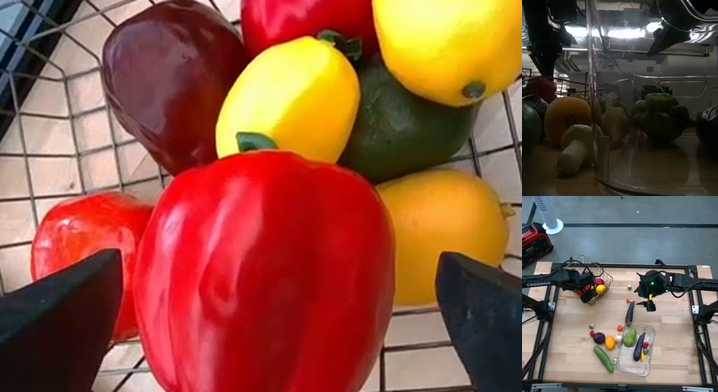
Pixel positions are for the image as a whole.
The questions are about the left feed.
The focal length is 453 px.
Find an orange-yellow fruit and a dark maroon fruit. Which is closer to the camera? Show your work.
Orange-yellow fruit: at (446, 223), depth ≈ 17.2 cm
Dark maroon fruit: at (167, 78), depth ≈ 19.4 cm
Depths: 17.2 < 19.4
Closer to the camera: orange-yellow fruit
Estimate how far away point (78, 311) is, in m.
0.084
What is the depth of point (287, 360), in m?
0.111
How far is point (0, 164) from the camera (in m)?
0.312
